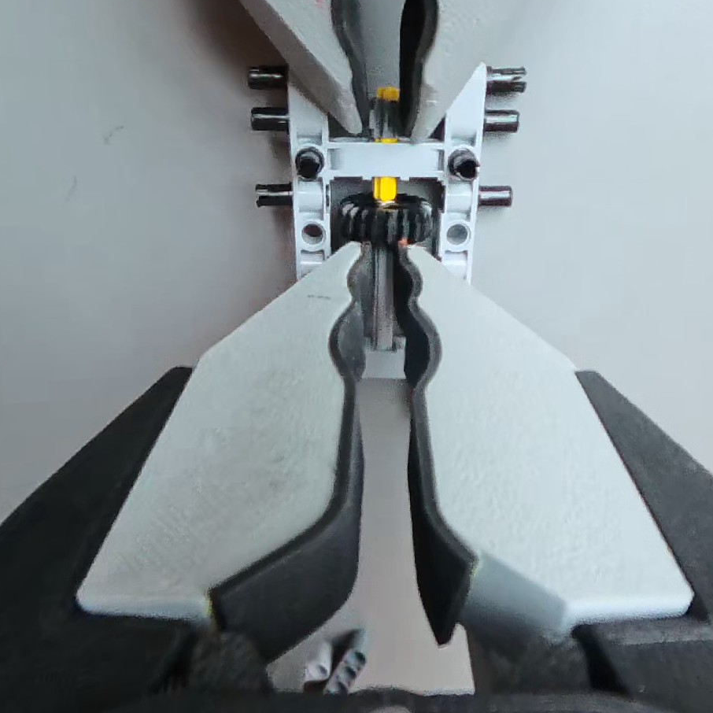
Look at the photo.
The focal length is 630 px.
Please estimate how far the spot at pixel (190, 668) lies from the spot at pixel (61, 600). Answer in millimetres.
~16 mm

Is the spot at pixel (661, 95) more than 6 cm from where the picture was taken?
yes

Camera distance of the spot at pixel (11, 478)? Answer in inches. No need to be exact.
It's about 9 in away.

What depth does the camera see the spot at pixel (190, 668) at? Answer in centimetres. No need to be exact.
That's 6 cm.

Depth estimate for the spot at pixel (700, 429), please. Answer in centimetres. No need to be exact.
Looks like 15 cm.

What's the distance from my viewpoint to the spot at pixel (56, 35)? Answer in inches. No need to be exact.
6 in, roughly.

